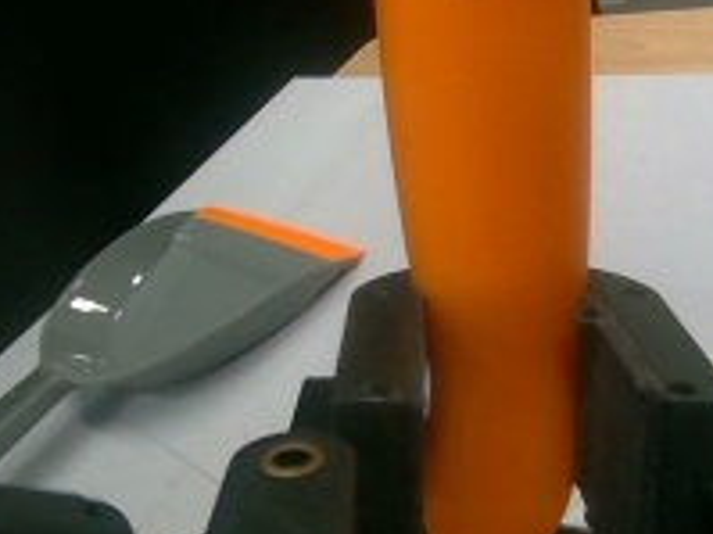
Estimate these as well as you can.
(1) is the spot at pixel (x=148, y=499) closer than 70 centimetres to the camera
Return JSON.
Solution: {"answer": true}
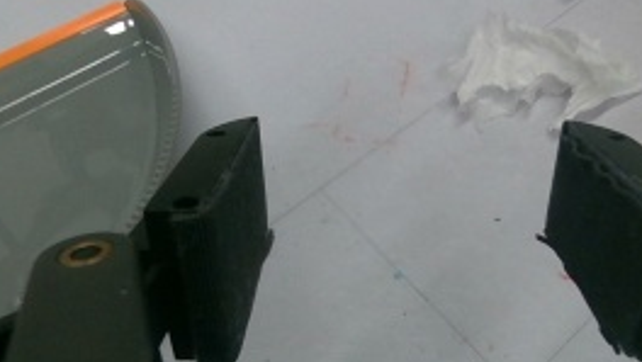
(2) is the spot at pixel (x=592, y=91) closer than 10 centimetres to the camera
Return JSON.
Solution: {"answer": false}
